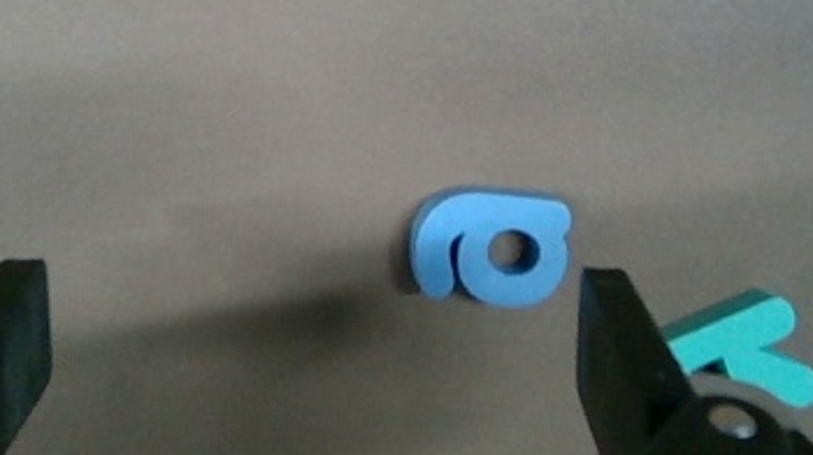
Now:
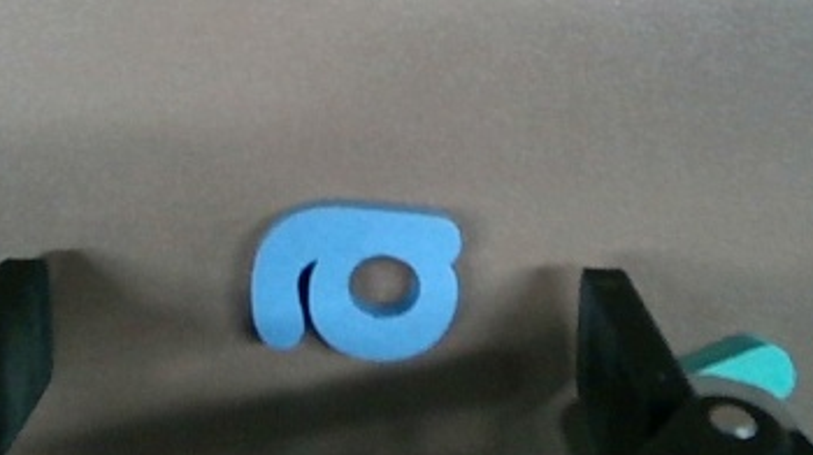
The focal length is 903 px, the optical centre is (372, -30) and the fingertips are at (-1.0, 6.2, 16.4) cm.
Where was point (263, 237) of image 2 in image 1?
[421, 217]
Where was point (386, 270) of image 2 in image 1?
[513, 240]
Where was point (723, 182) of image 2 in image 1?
[745, 139]
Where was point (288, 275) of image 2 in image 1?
[443, 244]
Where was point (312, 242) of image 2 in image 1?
[460, 220]
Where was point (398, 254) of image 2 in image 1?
[524, 229]
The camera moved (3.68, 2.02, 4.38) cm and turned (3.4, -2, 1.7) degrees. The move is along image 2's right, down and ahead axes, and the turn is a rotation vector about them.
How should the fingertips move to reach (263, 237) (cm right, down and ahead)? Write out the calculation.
In image 1: (421, 217)
Lens distortion: small
Corrected for the turn = (421, 217) rotated by (-3.4, 2, -1.7) degrees = (462, 274)
Shift in x = 462 - 263 = 199 px
Pixels from centre = 462 - 372 = 90 px
Depth = (focal length · move right - pixels from centre · move ahead) / shift = (903 · 3.68 - 90 · 4.38) / 199 = (3323.04 - 394.2) / 199 = 2928.84 / 199 = 14.7 cm
Right of the camera = (x - centre x) · depth / focal length = (263 - 372) · 14.7 / 903 = -1.8 cm
Down from the camera = (y - centre y) · depth / focal length = (237 - (-30)) · 14.7 / 903 = 4.3 cm
From the fingertips = (right, down, depth) - fingertips = (-1.8, 4.3, 14.7) - (-1.0, 6.2, 16.4) = (-0.8, -1.9, -1.7) cm
If I closed now, would that point be between the fingertips? no
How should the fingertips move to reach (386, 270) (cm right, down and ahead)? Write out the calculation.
In image 1: (513, 240)
Lens distortion: small
Corrected for the turn = (513, 240) rotated by (-3.4, 2, -1.7) degrees = (558, 296)
Shift in x = 558 - 386 = 172 px
Pixels from centre = 558 - 372 = 186 px
Depth = (focal length · move right - pixels from centre · move ahead) / shift = (903 · 3.68 - 186 · 4.38) / 172 = (3323.04 - 814.68) / 172 = 2508.36 / 172 = 14.6 cm
Right of the camera = (x - centre x) · depth / focal length = (386 - 372) · 14.6 / 903 = 0.2 cm
Down from the camera = (y - centre y) · depth / focal length = (270 - (-30)) · 14.6 / 903 = 4.9 cm
From the fingertips = (right, down, depth) - fingertips = (0.2, 4.9, 14.6) - (-1.0, 6.2, 16.4) = (1.2, -1.3, -1.8) cm
If I closed now, would that point be between the fingertips? maybe
